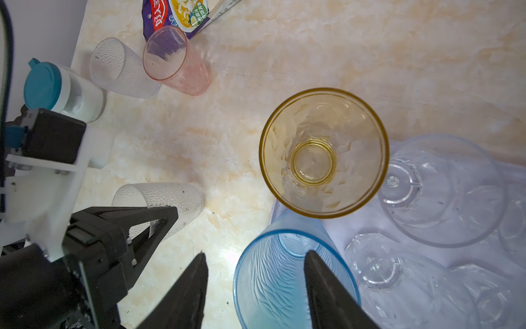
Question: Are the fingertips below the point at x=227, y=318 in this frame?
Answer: No.

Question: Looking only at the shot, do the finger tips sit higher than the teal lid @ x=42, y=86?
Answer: No.

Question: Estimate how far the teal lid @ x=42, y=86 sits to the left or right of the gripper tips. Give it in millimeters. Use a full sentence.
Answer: To line the gripper up with the teal lid @ x=42, y=86, it needs to move 355 mm left.

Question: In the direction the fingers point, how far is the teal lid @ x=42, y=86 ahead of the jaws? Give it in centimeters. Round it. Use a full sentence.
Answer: The gripper's remaining advance to be level with the teal lid @ x=42, y=86 is 27 cm.

